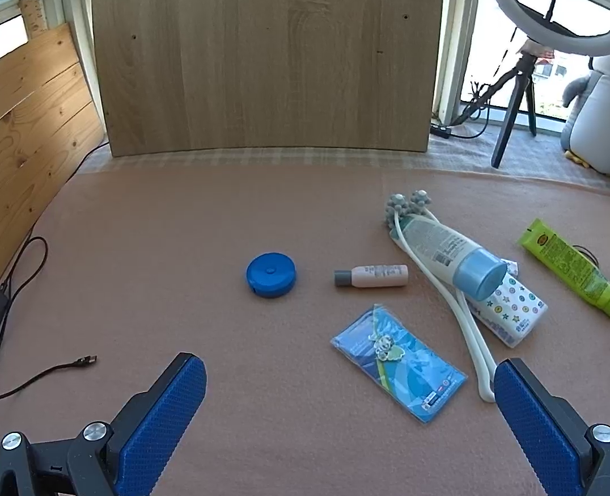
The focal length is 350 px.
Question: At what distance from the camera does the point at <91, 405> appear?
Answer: 10.4 inches

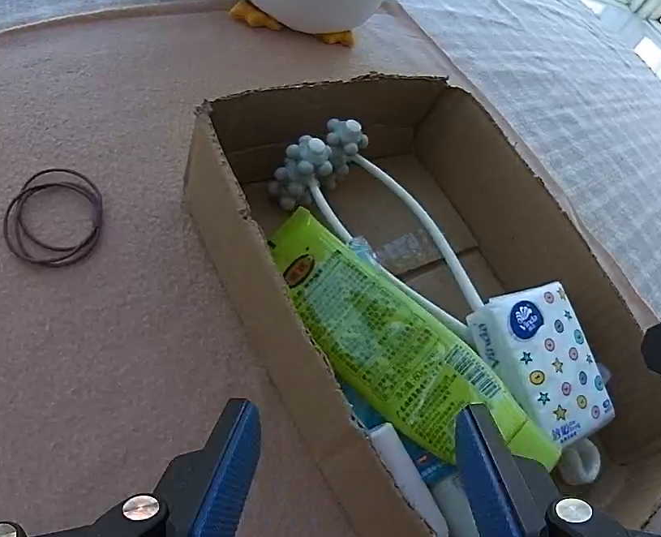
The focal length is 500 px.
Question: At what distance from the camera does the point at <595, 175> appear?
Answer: 17.2 inches

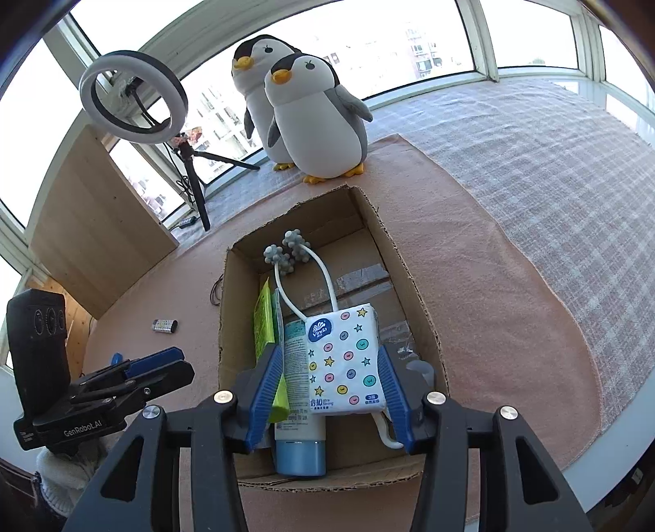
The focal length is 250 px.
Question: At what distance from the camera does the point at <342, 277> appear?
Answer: 10.6 inches

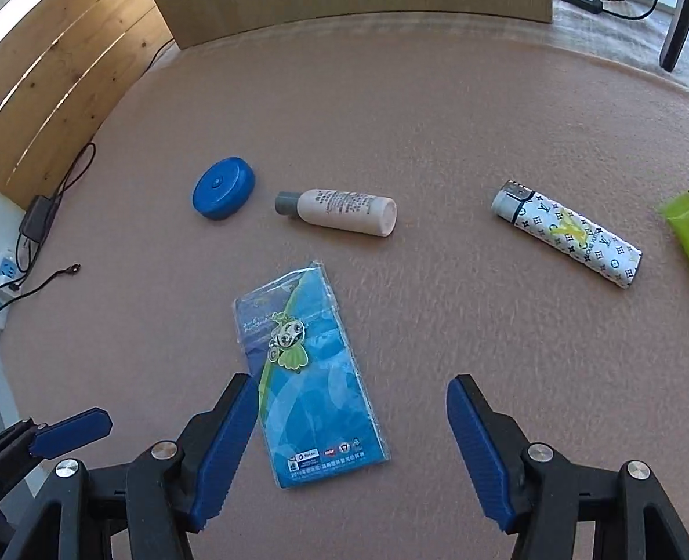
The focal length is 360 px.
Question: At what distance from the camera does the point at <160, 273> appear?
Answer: 9.8 inches

